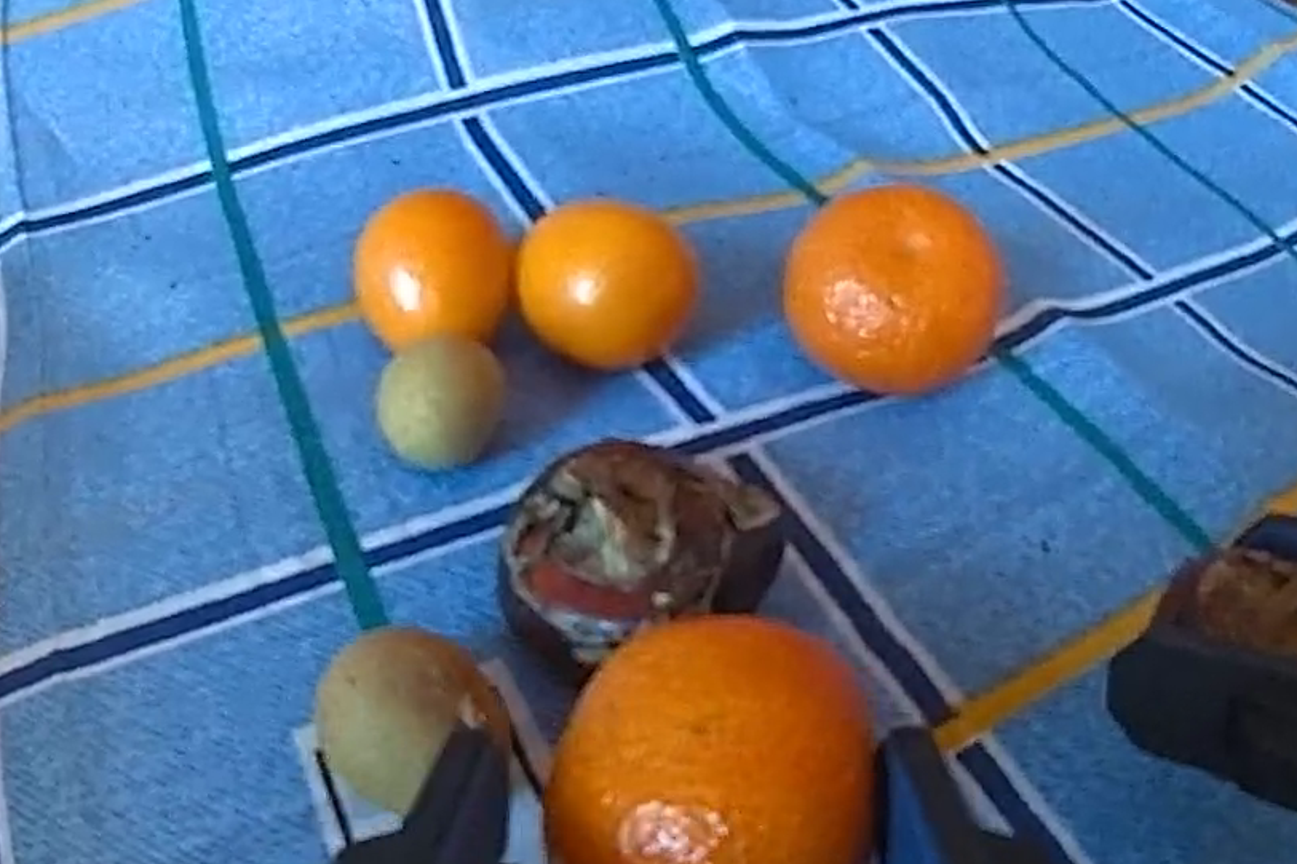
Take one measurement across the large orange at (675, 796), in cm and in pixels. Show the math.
Actual size ≈ 3.7 cm
Edge pixels: (545, 796), (871, 796)
Apparent size = 871 − 545 = 326 px
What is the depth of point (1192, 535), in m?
0.189
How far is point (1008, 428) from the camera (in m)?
0.211
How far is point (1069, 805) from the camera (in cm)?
14.5
